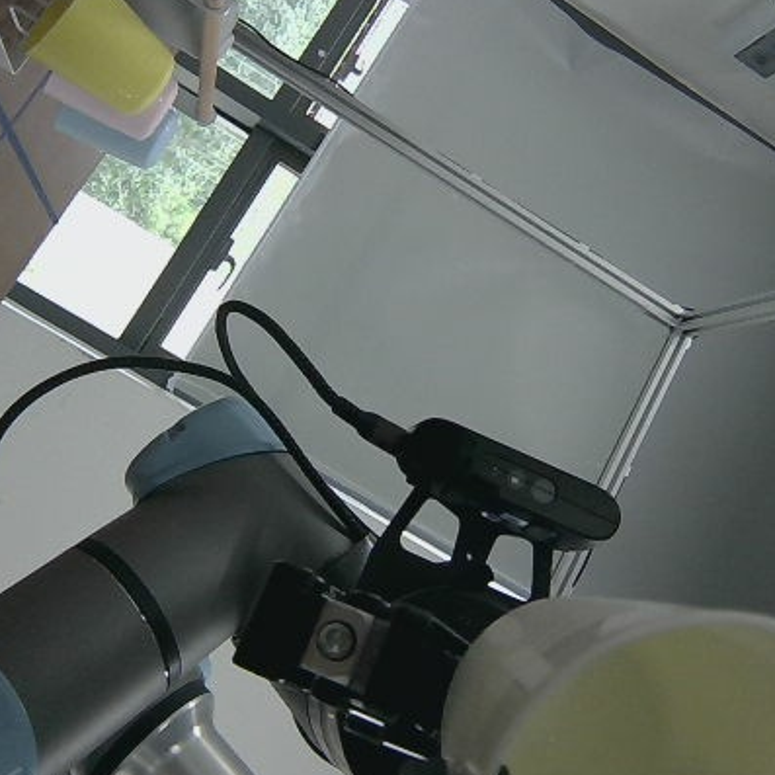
width of the cup at (88, 38) in scene:
6.3 centimeters
depth to the cup at (88, 38):
60.7 centimeters
